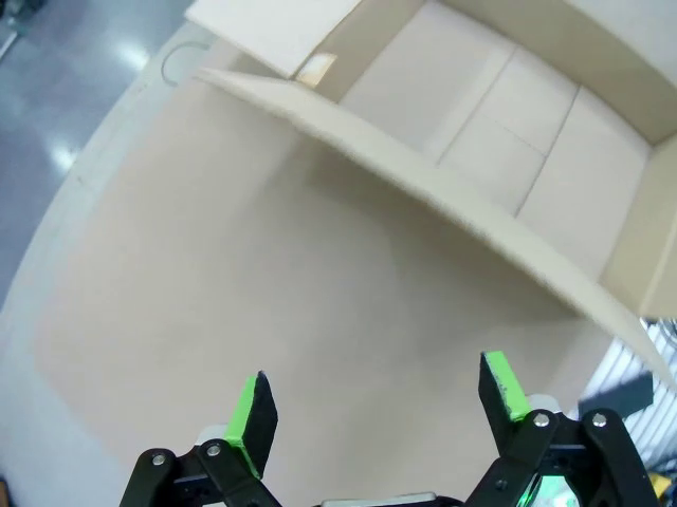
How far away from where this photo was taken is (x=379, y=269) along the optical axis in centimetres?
37.1

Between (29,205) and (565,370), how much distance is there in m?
2.105

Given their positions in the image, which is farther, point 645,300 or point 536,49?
point 536,49

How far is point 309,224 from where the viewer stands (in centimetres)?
38.2

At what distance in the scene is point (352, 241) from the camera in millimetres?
377

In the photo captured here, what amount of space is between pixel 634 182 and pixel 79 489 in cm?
212.6

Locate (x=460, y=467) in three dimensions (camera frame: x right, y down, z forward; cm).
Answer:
(12.9, 21.8, 34.4)

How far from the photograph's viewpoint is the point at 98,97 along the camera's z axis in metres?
1.461

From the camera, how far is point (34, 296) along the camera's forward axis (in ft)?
4.538

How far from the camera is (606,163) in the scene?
357 millimetres

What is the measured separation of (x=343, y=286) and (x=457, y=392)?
0.156 meters

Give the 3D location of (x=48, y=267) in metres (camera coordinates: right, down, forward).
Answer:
(-1.303, 0.044, 1.389)

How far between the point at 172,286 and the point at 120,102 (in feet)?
4.940

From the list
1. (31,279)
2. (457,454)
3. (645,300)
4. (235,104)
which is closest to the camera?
(645,300)

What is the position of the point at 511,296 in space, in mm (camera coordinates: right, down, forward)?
(175, 38, 356)

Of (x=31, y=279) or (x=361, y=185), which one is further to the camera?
(x=31, y=279)

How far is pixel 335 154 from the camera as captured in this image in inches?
15.23

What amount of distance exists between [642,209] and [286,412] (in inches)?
17.37

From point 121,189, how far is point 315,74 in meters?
0.283

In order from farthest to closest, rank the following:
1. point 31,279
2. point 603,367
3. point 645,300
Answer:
point 31,279, point 603,367, point 645,300

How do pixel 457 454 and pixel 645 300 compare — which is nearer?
pixel 645 300

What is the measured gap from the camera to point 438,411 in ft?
1.158

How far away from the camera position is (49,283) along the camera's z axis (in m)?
1.380
